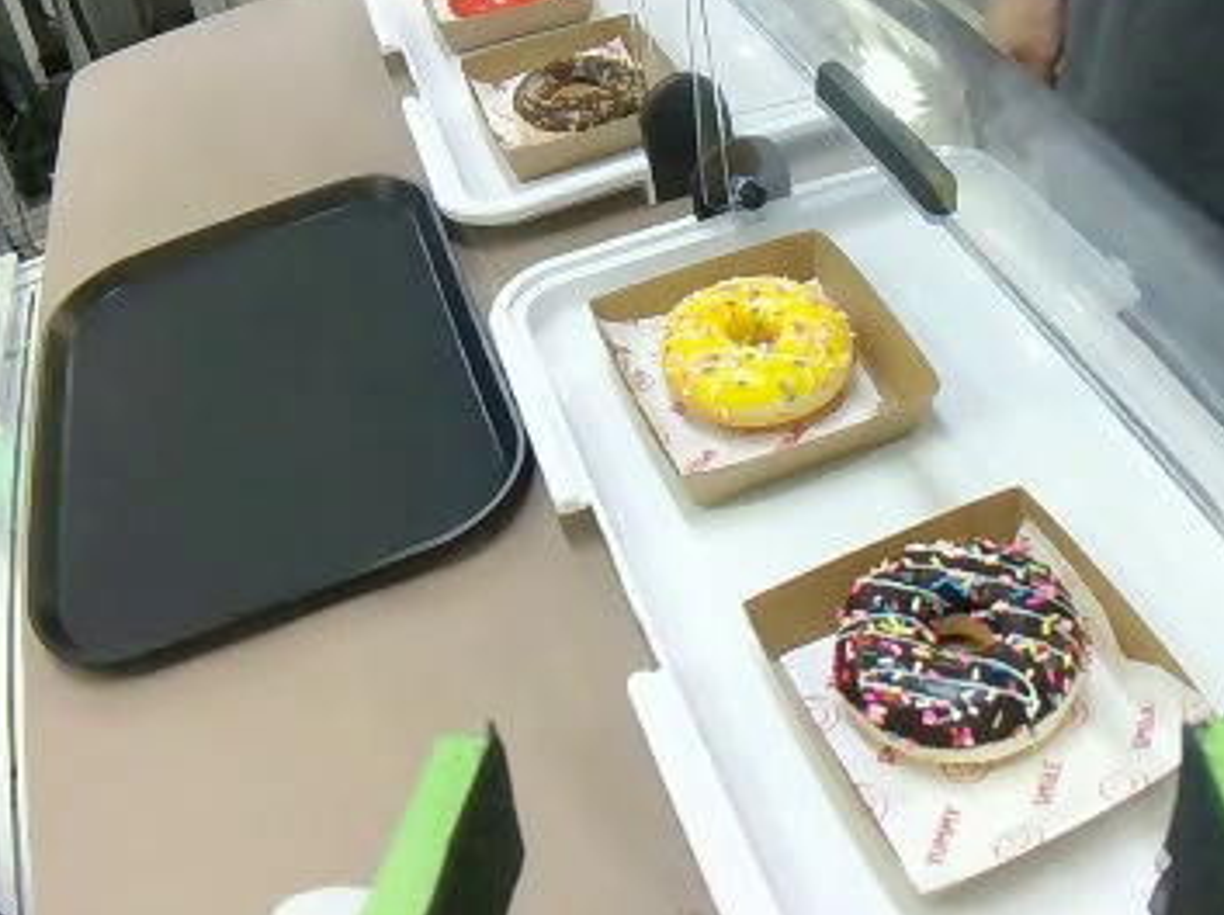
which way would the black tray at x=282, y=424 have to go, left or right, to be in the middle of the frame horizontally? Right
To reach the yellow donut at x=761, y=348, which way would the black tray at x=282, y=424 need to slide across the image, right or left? Right
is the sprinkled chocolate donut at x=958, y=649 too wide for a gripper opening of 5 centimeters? Yes
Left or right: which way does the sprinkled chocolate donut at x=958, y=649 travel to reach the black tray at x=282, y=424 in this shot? Left
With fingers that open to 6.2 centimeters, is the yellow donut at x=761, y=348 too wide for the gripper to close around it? Yes
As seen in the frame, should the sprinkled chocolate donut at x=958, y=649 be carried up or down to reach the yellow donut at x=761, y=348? Up
